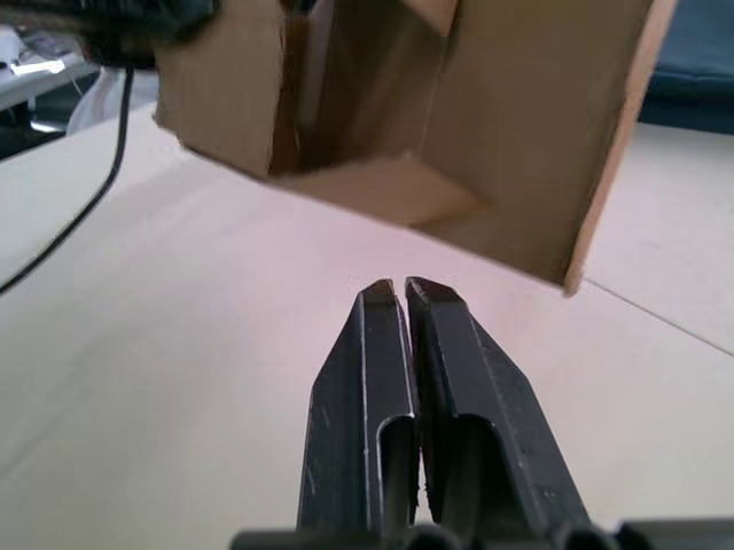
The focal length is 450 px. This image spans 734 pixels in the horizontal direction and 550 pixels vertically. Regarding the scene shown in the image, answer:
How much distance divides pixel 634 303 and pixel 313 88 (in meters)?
0.231

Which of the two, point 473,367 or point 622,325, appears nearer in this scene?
point 473,367

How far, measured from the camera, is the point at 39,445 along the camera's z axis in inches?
9.93

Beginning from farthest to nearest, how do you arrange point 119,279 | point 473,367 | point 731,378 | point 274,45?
point 119,279 → point 731,378 → point 274,45 → point 473,367

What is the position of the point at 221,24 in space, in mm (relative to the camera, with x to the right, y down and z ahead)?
(-44, -75, 136)

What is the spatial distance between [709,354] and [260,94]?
25.4 centimetres

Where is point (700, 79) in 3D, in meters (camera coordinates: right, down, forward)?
(0.283, -0.162, 0.377)

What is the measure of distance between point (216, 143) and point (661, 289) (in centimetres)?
26.5

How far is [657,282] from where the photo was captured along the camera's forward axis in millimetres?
275

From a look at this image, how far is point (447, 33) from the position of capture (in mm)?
141

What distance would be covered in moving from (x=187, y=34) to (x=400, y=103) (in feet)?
0.249

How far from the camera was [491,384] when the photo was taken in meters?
0.065

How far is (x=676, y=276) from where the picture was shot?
0.907 ft

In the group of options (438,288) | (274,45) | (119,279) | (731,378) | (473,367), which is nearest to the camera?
(473,367)

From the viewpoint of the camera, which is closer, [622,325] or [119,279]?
[622,325]

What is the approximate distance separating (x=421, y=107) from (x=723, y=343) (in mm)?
213

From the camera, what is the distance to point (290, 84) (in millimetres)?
123

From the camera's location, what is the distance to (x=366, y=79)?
6.05 inches

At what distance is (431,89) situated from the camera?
14.9 cm

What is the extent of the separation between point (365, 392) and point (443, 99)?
114mm

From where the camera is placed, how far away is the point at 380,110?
0.159 m

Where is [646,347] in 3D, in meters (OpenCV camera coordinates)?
(0.152, 0.042, 0.242)

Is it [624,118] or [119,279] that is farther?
[119,279]
